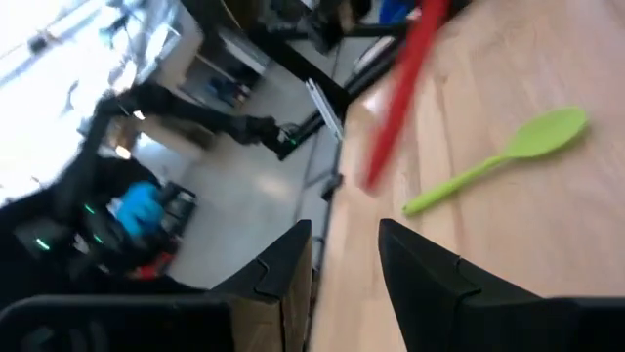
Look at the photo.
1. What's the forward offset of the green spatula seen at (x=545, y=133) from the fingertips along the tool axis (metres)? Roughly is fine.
0.19 m
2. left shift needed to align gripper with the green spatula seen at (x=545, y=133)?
Nope
